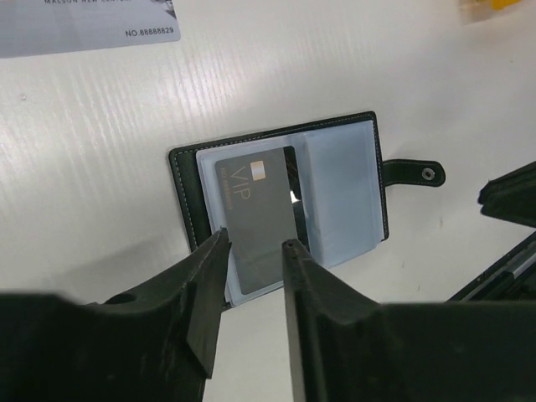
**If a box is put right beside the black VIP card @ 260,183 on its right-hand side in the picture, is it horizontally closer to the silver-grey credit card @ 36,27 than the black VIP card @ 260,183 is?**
no

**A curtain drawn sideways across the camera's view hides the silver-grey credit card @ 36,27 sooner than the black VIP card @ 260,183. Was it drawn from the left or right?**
left

